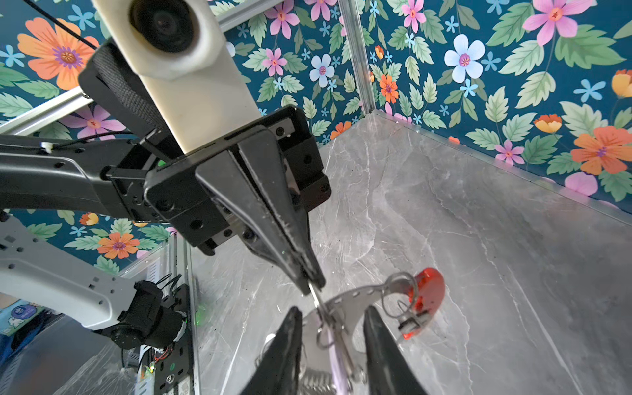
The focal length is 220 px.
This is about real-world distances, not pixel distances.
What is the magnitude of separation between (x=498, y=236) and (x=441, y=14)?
16.57 inches

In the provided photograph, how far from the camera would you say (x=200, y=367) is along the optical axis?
1.359ft

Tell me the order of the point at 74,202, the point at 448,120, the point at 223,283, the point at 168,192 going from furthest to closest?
the point at 448,120 → the point at 223,283 → the point at 74,202 → the point at 168,192

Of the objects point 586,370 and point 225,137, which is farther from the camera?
point 586,370

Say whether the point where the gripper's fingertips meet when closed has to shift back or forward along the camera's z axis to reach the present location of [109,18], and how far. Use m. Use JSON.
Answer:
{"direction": "back", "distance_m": 0.022}

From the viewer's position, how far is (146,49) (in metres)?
0.082

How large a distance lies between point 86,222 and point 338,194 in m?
0.657

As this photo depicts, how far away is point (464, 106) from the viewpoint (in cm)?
51.7

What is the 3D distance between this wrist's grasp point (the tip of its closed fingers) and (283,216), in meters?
0.045

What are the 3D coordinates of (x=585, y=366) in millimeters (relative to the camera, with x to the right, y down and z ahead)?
(305, 199, 265)

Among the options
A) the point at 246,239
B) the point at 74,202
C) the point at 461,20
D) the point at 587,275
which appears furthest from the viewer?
the point at 461,20

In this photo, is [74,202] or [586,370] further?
[586,370]

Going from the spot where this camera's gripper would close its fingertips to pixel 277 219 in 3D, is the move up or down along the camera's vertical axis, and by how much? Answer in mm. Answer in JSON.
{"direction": "up", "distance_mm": 39}

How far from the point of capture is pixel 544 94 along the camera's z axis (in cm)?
37.9

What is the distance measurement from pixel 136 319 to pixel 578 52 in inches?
31.27

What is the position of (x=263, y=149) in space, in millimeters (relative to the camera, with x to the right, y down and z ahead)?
(-37, -21, 120)

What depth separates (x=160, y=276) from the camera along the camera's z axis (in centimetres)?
59.6

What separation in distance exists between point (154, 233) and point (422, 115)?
86.2 cm

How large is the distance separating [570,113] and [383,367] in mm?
507

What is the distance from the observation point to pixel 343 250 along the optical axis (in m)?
0.474

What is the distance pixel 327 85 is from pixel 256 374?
0.774m

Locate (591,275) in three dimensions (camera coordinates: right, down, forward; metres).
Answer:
(0.371, 0.114, 0.316)

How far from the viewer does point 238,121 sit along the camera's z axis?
0.139m

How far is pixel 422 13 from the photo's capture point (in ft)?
1.583

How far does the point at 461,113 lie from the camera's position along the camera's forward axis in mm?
532

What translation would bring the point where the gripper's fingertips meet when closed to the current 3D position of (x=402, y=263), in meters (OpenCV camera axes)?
(0.134, 0.077, 0.320)
